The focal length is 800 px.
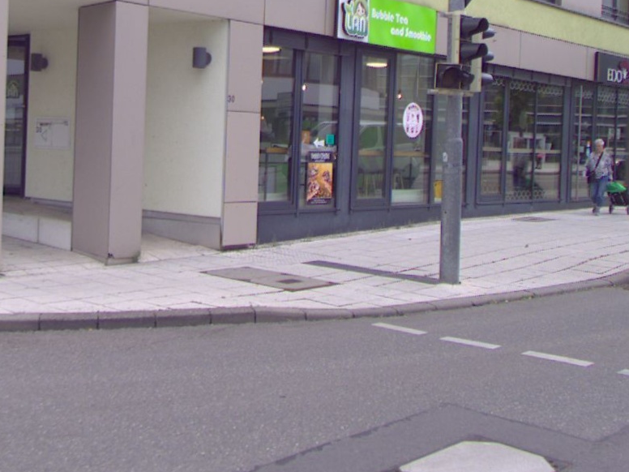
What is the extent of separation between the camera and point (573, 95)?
1939 centimetres

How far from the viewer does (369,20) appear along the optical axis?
42.7 ft

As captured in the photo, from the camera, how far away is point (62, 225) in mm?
10463

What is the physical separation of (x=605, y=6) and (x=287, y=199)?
11.4 meters

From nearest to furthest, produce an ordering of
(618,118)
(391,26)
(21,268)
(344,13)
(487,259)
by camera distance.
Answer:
(21,268) < (487,259) < (344,13) < (391,26) < (618,118)

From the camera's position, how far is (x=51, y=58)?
12496mm

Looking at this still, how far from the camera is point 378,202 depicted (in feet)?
46.7

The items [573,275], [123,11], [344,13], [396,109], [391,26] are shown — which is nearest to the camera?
[123,11]

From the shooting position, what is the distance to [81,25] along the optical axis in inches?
395

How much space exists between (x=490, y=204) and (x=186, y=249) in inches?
319

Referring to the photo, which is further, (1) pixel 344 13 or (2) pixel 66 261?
(1) pixel 344 13

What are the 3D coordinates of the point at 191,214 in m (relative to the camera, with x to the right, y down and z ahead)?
(-1.78, -0.29, 11.62)

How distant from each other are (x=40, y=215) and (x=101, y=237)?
139 cm

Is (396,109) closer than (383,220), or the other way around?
(383,220)

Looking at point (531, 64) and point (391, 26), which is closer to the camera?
point (391, 26)

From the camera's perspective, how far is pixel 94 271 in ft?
29.8

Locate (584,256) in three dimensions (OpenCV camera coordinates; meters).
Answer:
(3.48, 0.22, 11.52)

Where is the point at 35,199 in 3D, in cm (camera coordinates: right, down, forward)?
(-456, -54, 1267)

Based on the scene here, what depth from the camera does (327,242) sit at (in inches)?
484

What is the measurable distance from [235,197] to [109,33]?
9.76ft

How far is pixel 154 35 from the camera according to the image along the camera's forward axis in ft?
38.1

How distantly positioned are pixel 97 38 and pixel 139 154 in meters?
1.54

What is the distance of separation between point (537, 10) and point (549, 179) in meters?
4.02
